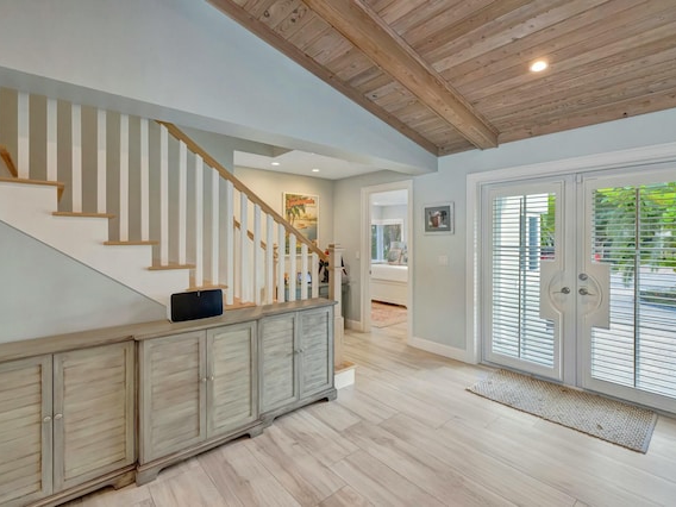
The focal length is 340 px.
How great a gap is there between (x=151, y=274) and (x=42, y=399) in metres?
0.82

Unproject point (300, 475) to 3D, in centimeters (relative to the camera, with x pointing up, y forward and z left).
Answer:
(-130, 197, 22)

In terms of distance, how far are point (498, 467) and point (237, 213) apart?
10.9ft

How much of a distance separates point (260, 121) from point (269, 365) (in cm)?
176

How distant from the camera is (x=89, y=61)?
1.75m

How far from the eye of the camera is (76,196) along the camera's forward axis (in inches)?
76.6

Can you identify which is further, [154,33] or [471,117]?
[471,117]

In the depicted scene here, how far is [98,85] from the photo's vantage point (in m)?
1.77

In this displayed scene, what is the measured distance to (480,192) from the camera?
368 centimetres

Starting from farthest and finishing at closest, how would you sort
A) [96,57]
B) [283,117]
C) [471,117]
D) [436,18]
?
[471,117] > [283,117] > [436,18] > [96,57]

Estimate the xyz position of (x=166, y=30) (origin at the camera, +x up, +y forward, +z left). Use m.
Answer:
(1.35, 2.03, 1.04)

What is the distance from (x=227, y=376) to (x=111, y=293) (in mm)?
891

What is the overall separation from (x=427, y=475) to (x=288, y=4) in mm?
3022

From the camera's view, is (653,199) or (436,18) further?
(653,199)

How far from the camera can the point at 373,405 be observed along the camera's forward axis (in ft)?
9.29

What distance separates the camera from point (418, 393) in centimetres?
305

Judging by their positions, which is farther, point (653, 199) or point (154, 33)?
point (653, 199)

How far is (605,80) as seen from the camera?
2450mm

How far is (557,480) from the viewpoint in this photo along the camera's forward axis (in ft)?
6.44

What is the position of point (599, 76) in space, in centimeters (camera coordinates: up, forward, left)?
(124, 242, -183)

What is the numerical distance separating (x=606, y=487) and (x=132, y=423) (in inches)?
105

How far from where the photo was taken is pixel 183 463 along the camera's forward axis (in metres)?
2.08

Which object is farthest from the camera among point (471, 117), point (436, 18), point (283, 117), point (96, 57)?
point (471, 117)
